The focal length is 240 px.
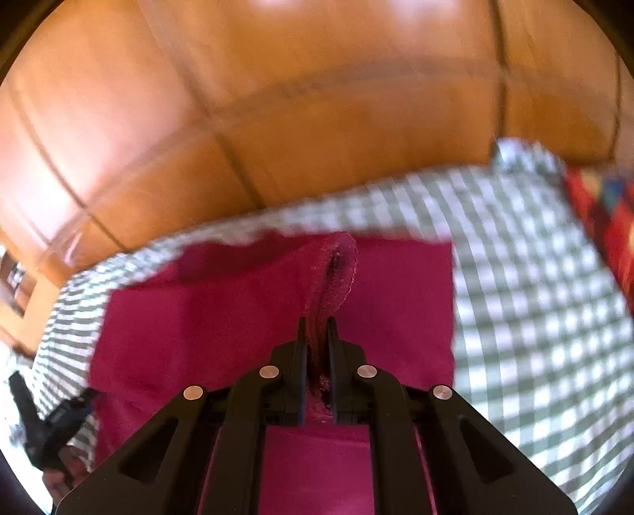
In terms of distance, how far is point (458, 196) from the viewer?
248 millimetres

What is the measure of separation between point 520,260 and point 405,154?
0.689ft

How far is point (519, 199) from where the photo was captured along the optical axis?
20.9 cm

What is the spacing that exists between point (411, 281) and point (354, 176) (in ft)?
0.675

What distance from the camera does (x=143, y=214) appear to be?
1.281ft

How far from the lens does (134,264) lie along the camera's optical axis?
382mm

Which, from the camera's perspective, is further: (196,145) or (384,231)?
(196,145)

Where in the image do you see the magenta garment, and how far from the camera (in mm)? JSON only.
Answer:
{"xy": [253, 317], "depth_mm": 217}

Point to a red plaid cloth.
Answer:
[610,237]

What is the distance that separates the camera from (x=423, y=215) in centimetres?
25.0

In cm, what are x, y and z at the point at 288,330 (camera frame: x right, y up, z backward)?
(-2.4, -5.6, -20.0)

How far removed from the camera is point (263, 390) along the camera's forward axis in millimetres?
67

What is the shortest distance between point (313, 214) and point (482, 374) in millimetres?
260

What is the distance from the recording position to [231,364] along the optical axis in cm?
19.6

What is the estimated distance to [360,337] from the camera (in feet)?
0.599

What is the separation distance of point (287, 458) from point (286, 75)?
37.8 centimetres

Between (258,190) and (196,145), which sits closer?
(196,145)

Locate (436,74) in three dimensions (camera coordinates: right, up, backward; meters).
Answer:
(0.147, 0.232, -0.203)

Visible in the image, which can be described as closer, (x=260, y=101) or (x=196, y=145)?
(x=260, y=101)
